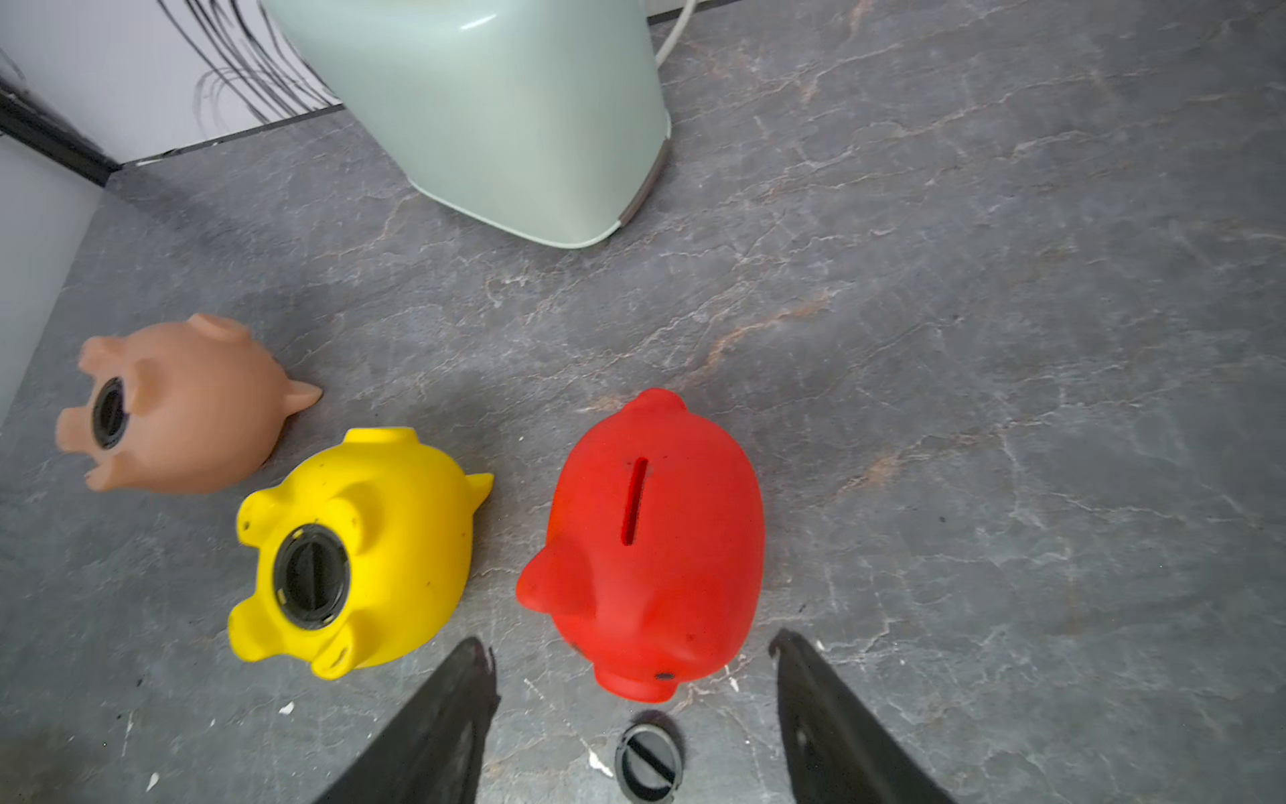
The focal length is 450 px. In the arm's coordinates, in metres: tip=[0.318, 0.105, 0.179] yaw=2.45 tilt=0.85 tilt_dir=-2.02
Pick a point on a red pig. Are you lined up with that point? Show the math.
Red pig: at (645, 576)
Spot straight below the gripper: (684, 624)
Offset right in the image ≈ -0.014 m
Offset up in the image ≈ 0.015 m
Image right, in the arm's axes = (cos(yaw), sin(yaw)) = (cos(2.45), sin(2.45)) = (-0.770, 0.638)
Image up, in the arm's axes = (-sin(yaw), cos(yaw)) = (-0.638, -0.770)
Move = offset right × image right + offset up × image up = -0.014 × (-0.770, 0.638) + 0.015 × (-0.638, -0.770) = (0.001, -0.020) m
New position = tip + move = (0.318, 0.105) + (0.001, -0.020) = (0.319, 0.085) m
Distance to move = √(0.001² + (-0.020)²) = 0.02002 m
Lined up (within 0.02 m)? 0.02002 ≥ 0.02, so no
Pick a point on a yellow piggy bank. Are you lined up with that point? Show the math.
Yellow piggy bank: at (359, 531)
Spot straight below the gripper: (684, 624)
Offset right in the image ≈ -0.145 m
Offset up in the image ≈ 0.031 m
Image right, in the arm's axes = (cos(yaw), sin(yaw)) = (cos(2.45), sin(2.45)) = (-0.770, 0.638)
Image up, in the arm's axes = (-sin(yaw), cos(yaw)) = (-0.638, -0.770)
Move = offset right × image right + offset up × image up = -0.145 × (-0.770, 0.638) + 0.031 × (-0.638, -0.770) = (0.092, -0.116) m
New position = tip + move = (0.318, 0.105) + (0.092, -0.116) = (0.410, -0.011) m
Distance to move = √(0.092² + (-0.116)²) = 0.148 m
Lined up (within 0.02 m)? 0.148 ≥ 0.02, so no
